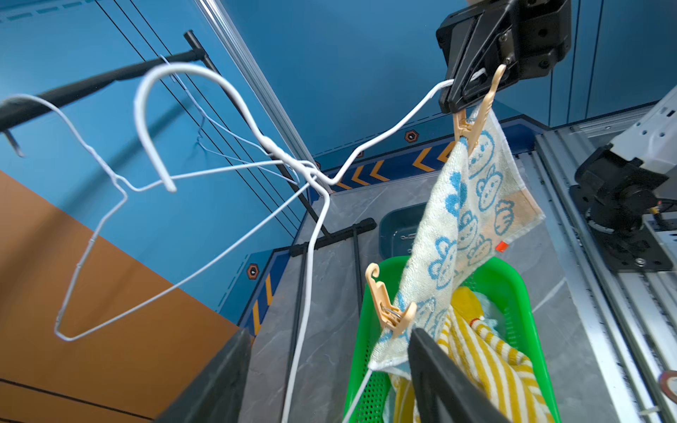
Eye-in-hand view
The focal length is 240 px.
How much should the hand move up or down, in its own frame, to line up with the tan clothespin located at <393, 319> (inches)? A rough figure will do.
Down: 3in.

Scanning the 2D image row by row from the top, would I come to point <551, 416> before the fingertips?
No.

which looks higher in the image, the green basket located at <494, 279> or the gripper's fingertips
The green basket located at <494, 279>.

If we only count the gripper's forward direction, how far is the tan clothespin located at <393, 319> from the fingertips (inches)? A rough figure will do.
3in.

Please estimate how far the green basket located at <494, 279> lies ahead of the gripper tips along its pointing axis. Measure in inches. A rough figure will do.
10in.

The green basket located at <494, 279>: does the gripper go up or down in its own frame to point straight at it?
Down.

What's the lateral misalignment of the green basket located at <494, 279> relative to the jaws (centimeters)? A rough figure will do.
Right: 29cm.

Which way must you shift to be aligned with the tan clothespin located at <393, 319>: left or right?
Right.

